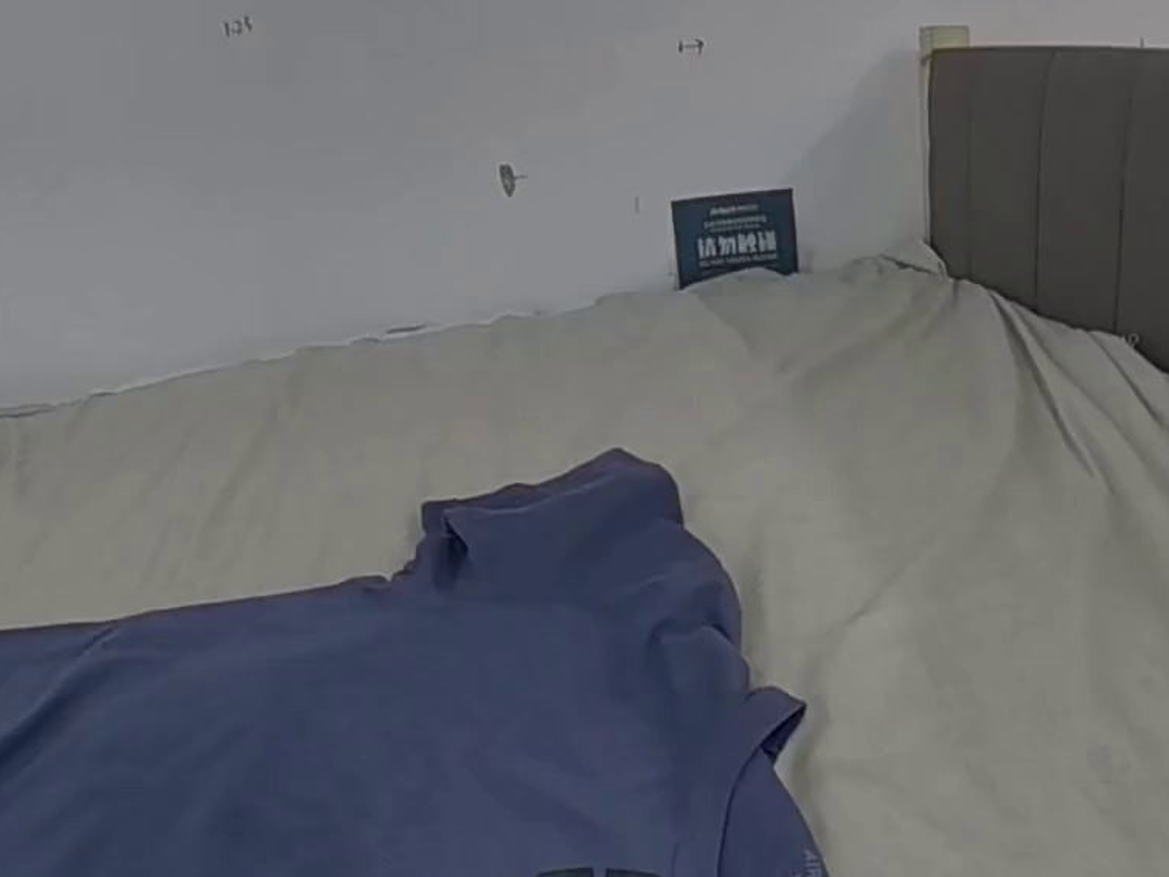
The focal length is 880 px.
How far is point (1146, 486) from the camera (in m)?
0.52
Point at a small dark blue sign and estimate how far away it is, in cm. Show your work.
Position in the image: (724, 235)
Endpoints: (676, 243), (795, 230)
Apparent size = √((795 - 676)² + (243 - 230)²) = 120 px
Real size ≈ 17.3 cm
Distance from the camera = focal length · real size / apparent size = 880 · 17.3 / 120 = 126.9 cm
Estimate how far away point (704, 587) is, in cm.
47.6
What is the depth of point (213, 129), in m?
1.07
